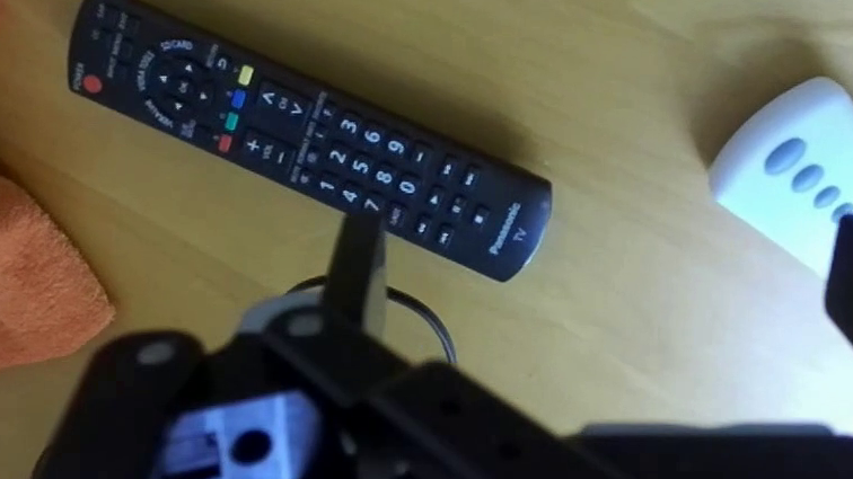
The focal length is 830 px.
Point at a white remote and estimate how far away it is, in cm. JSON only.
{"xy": [805, 170], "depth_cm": 30.4}
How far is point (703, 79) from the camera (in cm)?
33.1
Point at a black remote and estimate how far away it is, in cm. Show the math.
Position in the image: (458, 202)
Edges: (74, 31), (541, 239)
Span in the image = √((541 - 74)² + (239 - 31)²) = 511 px
Physical span ≈ 21.2 cm
Depth = focal length × physical span / span in the image = 830 × 21.2 / 511 = 34.4 cm
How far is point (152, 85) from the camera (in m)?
0.347
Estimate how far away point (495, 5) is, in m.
0.336
